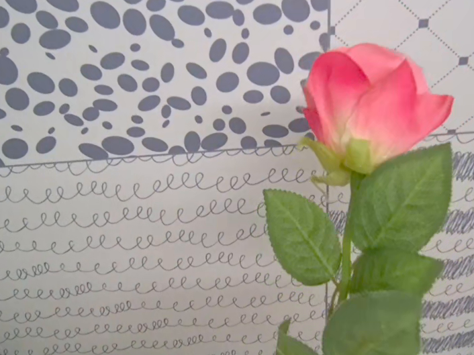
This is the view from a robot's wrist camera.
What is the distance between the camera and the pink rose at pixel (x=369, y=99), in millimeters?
201

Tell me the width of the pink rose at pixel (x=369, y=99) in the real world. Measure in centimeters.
5.6

